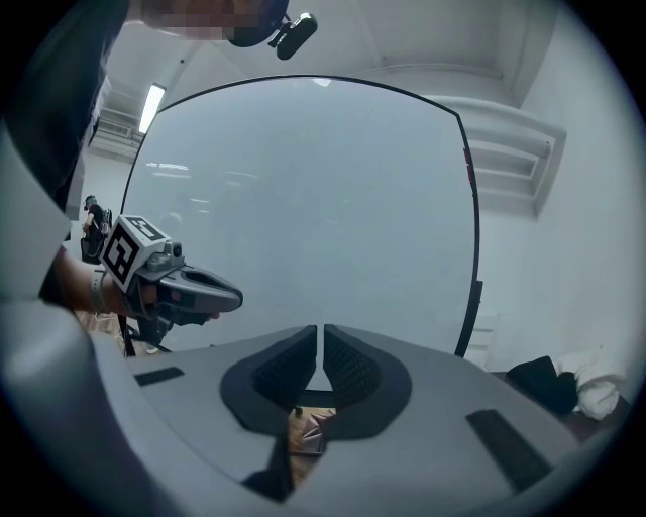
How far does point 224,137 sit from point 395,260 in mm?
536

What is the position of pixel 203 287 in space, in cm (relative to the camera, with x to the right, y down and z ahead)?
(-14.9, 4.1, 15.8)

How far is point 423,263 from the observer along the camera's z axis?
1.062ft

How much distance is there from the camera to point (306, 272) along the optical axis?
0.316m

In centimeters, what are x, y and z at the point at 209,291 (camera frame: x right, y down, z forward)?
(-14.0, 4.5, 15.9)

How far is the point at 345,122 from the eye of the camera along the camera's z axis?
312mm

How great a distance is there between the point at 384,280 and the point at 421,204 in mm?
205

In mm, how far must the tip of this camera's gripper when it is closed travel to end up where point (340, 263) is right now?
218

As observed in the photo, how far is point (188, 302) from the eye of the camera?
0.462 ft

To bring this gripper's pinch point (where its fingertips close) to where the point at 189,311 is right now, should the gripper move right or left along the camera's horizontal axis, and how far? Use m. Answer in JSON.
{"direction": "left", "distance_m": 0.155}

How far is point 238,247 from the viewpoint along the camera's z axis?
1.029 feet

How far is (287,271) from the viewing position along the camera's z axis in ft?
1.036

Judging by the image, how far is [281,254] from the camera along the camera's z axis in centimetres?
31.5

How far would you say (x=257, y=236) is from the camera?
0.314 m

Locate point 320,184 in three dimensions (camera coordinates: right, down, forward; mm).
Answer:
(-7, -153, 314)

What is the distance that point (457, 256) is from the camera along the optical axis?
0.327 metres

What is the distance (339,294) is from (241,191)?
0.320 meters

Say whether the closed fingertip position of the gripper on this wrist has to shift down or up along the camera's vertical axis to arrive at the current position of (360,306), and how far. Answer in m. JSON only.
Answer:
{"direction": "down", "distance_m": 0.061}

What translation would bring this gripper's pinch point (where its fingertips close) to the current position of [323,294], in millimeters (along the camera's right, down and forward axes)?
(7, 32, 211)

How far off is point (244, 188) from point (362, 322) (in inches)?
16.01

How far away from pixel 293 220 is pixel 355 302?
8.71 inches

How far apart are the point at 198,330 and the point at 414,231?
59.6 centimetres
